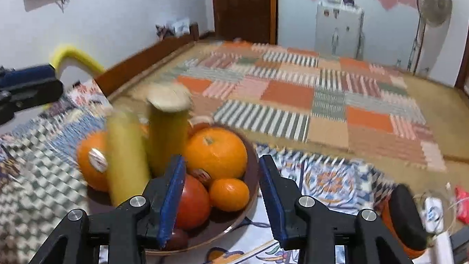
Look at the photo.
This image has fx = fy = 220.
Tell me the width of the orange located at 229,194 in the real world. 33 millimetres.
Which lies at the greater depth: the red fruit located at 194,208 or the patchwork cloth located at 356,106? The patchwork cloth.
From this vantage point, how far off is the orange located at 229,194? 165 millimetres.
